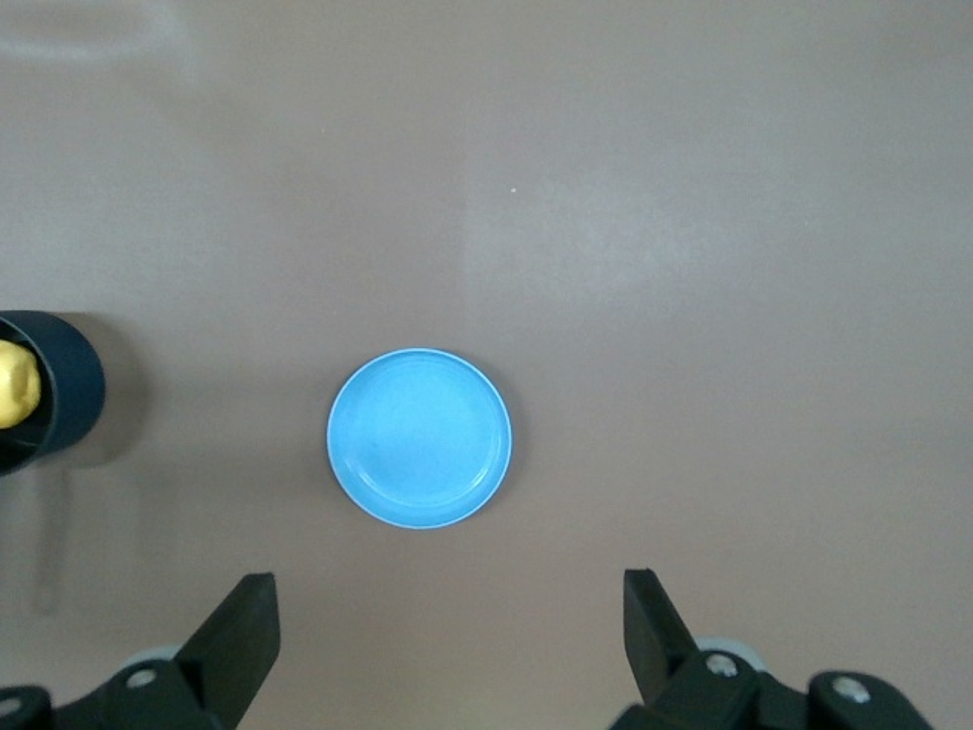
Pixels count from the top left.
<question>Where would the yellow potato be in the camera's coordinate system (x forward, y left, z up)? Give x, y, z in cm.</question>
<answer>[59.5, 48.2, 0.3]</answer>
